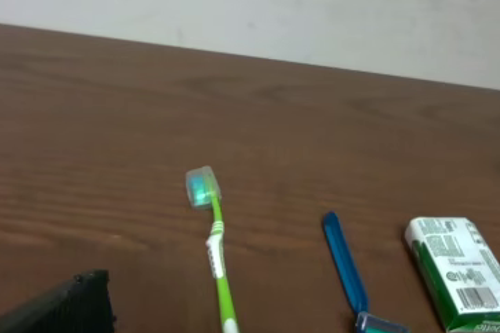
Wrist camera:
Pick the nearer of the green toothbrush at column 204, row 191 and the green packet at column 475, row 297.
From the camera's viewpoint, the closer of the green toothbrush at column 204, row 191 and the green packet at column 475, row 297 is the green packet.
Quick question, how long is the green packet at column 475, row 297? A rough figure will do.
In real life, the green packet at column 475, row 297 is about 9 centimetres long.
